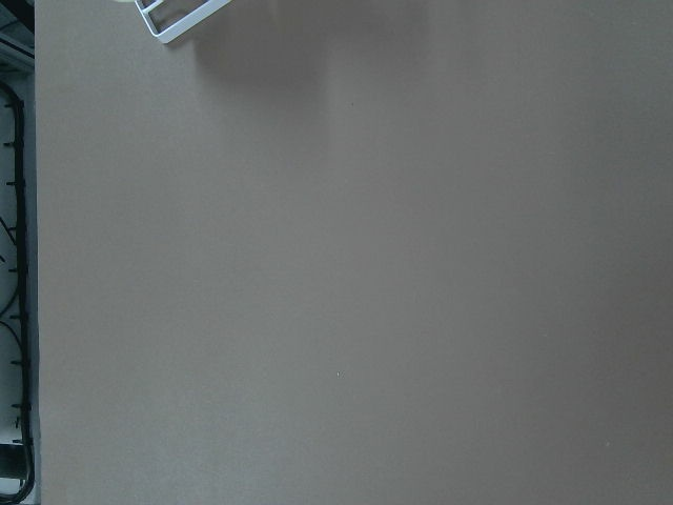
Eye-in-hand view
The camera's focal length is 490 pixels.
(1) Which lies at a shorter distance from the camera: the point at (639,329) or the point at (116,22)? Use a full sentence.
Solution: For the point at (639,329) versus the point at (116,22), closer to the camera is the point at (639,329).
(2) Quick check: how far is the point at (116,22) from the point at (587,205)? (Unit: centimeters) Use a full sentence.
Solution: Between the point at (116,22) and the point at (587,205), the distance is 41.0cm.
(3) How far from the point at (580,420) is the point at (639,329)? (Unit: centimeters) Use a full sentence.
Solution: A straight line from the point at (639,329) to the point at (580,420) would be 7.9cm long.
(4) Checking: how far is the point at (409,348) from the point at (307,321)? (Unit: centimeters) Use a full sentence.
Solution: The actual distance between the point at (409,348) and the point at (307,321) is close to 8.3cm.
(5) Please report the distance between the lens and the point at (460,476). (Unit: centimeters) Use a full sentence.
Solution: In camera coordinates, the point at (460,476) has a depth of 37.6cm.
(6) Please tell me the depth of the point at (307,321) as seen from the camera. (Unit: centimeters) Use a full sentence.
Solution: From the look of it, the point at (307,321) is 39.3cm from the camera.
